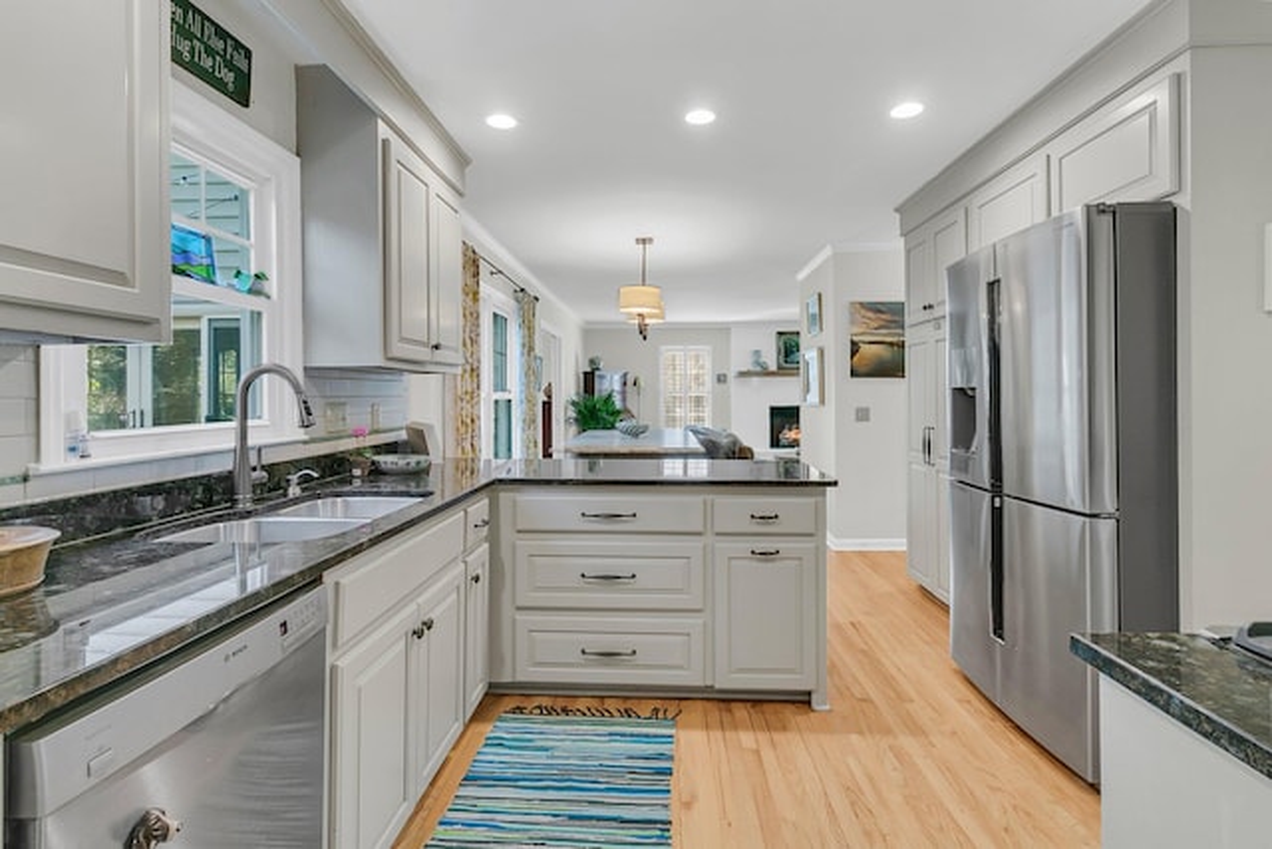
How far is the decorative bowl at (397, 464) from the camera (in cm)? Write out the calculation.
Endpoints: (372, 463), (431, 463)
Real size ≈ 25.4 cm
Size in the image = 431 - 372 = 59 px
Focal length ≈ 690 px
Depth = focal length × real size / size in the image = 690 × 25.4 / 59 = 297.1 cm
